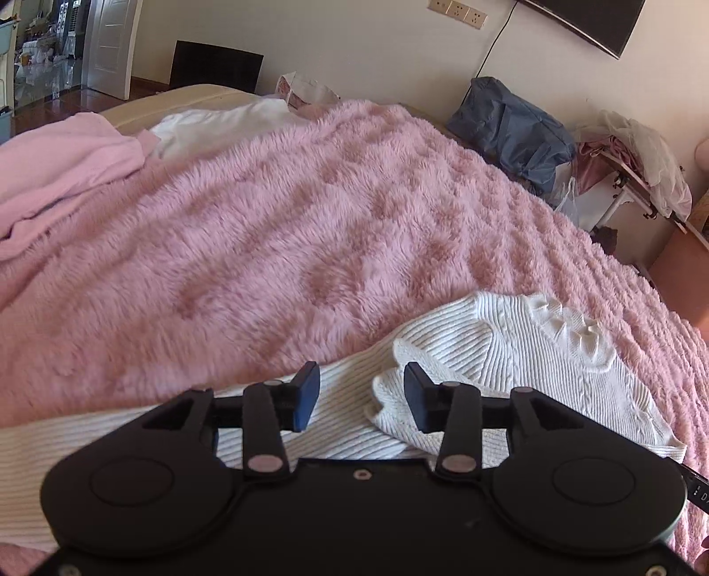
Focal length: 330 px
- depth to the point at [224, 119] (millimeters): 492
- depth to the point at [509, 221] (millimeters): 518
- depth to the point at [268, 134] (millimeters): 357
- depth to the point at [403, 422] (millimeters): 191
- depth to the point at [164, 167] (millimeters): 298
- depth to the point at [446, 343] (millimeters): 252
